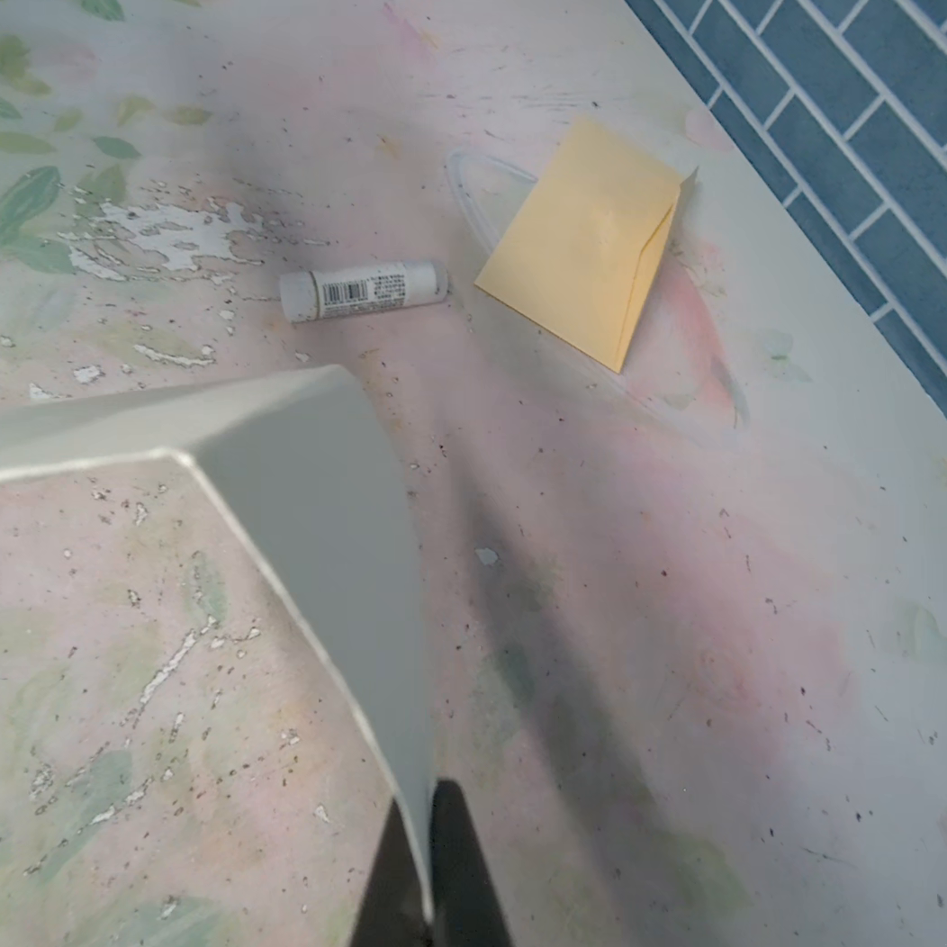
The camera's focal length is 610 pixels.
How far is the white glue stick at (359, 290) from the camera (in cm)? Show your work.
Physical span ≈ 10.2 cm
Endpoints: (281, 299), (448, 280)
Span in the image = sqrt((448 - 281)^2 + (299 - 280)^2) = 168 px
Distance from the camera = focal length * physical span / span in the image = 610 * 10.2 / 168 = 37.0 cm
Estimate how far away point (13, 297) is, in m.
0.318
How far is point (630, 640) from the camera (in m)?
0.326
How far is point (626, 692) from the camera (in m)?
0.314
